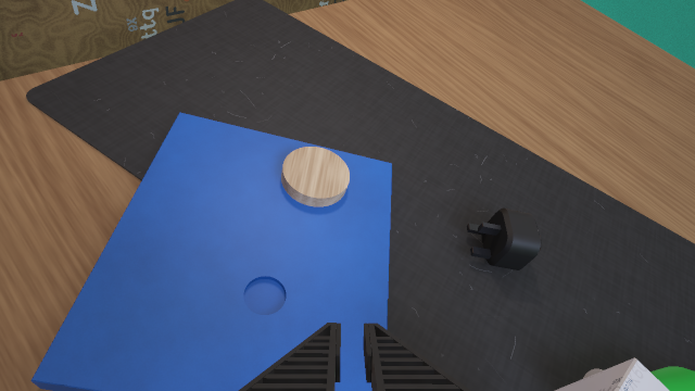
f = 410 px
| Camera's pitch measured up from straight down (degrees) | 41° |
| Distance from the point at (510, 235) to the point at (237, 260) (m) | 0.192m |
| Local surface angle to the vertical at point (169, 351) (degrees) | 90° |
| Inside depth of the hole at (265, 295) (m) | 0.004m |
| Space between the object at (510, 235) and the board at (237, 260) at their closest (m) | 0.066m |
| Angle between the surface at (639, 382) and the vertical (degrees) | 90° |
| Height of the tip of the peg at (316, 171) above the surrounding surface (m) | 0.011m |
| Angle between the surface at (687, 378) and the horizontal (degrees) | 47° |
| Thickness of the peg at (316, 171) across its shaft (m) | 0.051m |
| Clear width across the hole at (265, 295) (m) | 0.025m |
